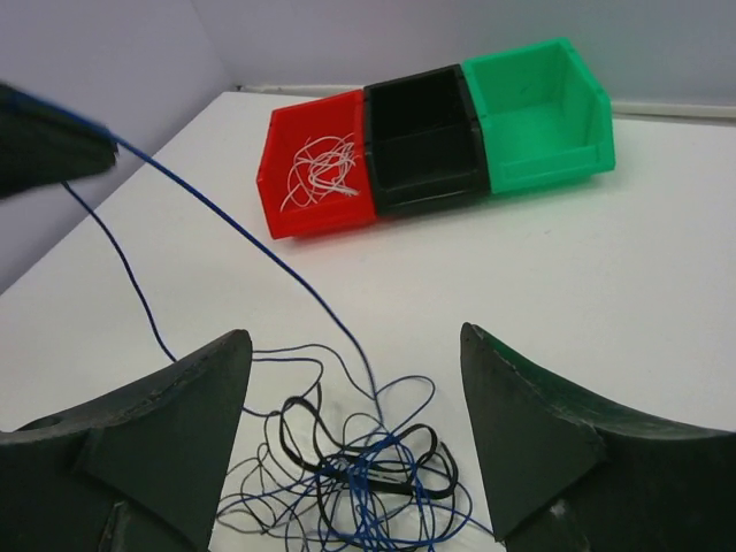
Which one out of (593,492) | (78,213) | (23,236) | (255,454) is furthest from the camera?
(78,213)

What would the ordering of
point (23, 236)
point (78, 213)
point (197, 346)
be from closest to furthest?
point (197, 346) < point (23, 236) < point (78, 213)

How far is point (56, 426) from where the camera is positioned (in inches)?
2.82

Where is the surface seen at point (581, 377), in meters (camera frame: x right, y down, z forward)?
(0.162, 0.076, 0.347)

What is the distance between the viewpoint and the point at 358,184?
1.607 ft

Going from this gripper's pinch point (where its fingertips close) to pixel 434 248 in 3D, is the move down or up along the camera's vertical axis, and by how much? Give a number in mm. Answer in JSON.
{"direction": "up", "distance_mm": 50}

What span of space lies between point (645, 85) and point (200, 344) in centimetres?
57.8

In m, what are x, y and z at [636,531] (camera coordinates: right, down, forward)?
(0.034, 0.032, 0.057)

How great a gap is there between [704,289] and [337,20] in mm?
583

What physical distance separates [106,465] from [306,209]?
0.438m

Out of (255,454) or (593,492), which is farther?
(255,454)

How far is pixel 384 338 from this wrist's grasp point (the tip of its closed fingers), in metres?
0.269

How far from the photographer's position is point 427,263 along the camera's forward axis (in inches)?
18.06

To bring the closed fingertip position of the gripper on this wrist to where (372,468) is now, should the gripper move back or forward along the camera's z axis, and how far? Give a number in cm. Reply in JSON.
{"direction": "forward", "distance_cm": 18.8}

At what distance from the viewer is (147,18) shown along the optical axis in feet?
2.360

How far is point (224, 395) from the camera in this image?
0.122 meters

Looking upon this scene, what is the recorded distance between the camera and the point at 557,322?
15.03 inches

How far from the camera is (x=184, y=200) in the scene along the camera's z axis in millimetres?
646

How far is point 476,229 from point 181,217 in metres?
0.400

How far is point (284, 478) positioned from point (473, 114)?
0.384 metres

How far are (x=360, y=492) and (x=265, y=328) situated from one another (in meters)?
0.194

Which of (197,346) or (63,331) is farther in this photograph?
(63,331)

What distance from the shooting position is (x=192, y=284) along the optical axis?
529 millimetres

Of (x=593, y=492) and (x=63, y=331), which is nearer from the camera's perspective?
(x=593, y=492)

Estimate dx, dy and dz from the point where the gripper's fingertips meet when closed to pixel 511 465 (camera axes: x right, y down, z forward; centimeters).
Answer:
(3.6, 2.1, -5.2)

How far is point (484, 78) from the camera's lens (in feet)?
1.769

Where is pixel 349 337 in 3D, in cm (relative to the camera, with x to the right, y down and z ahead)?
(-2.0, 5.4, 42.5)
